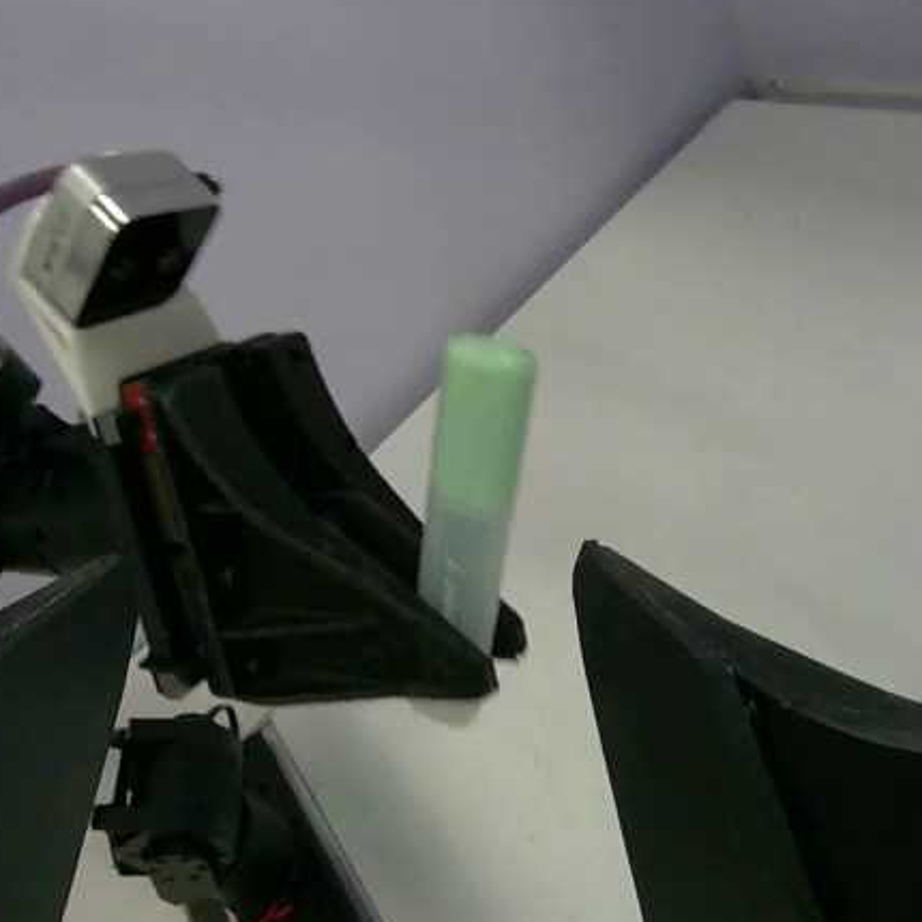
The estimated depth of the short green cap from the camera is 20 cm.
The width of the short green cap is 2 cm.
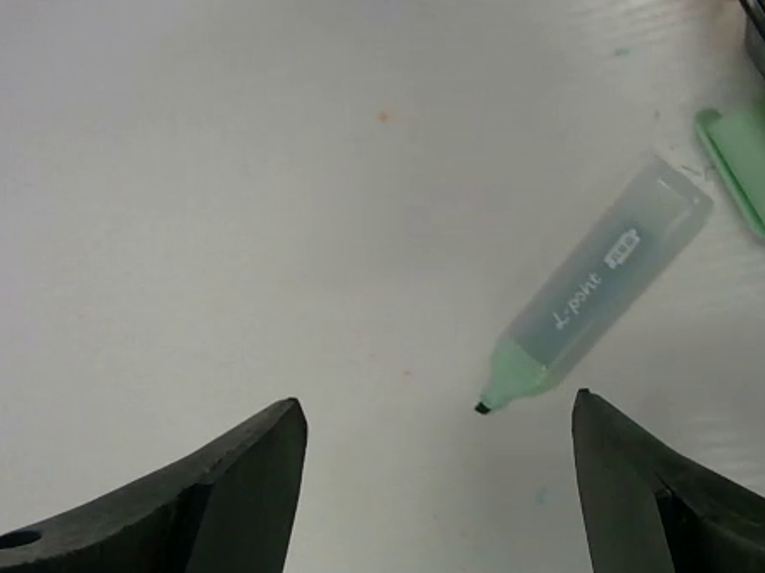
The estimated depth of the pale green plastic marker pen from the camera is 20 cm.
